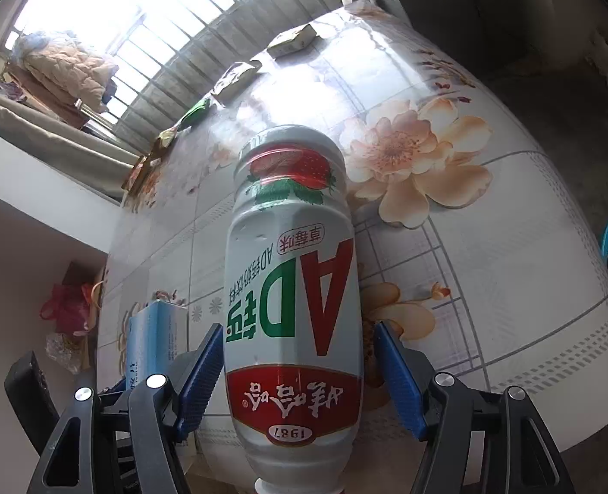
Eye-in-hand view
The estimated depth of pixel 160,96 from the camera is 64.8 inches.
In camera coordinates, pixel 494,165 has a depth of 5.6 inches.
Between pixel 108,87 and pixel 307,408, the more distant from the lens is pixel 108,87.
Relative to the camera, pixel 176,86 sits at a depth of 64.0 inches.
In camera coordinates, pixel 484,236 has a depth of 5.2 inches.
